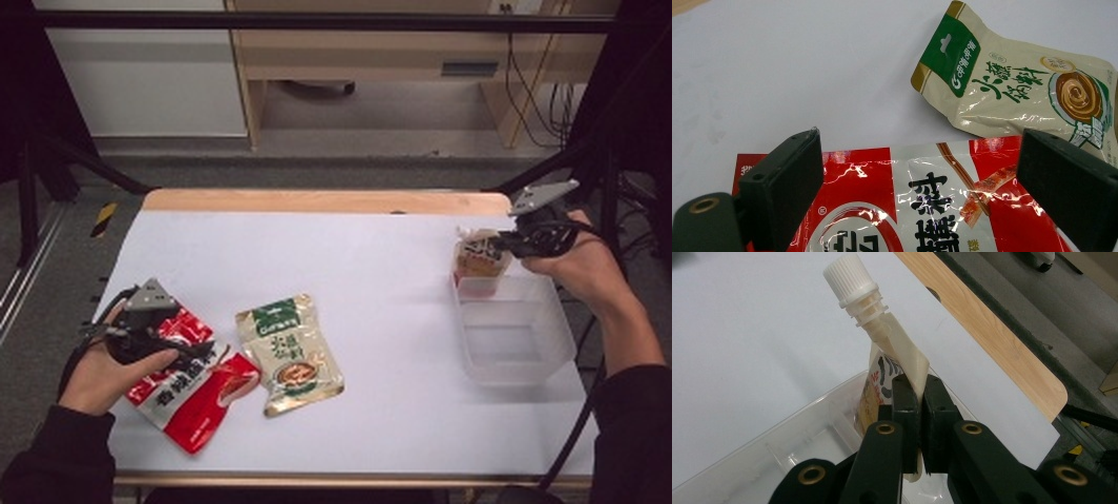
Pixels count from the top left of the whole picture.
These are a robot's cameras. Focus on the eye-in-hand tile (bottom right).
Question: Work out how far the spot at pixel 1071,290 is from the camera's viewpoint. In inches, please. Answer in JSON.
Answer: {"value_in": 58.5}

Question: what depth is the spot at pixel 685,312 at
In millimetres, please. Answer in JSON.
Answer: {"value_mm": 233}

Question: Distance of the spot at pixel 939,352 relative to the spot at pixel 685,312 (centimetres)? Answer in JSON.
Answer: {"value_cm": 27.8}

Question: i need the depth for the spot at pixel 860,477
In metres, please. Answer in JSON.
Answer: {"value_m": 0.052}

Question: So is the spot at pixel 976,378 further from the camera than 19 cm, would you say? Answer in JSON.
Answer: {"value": true}

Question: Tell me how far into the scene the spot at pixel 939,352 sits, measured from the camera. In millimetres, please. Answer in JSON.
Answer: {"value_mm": 286}

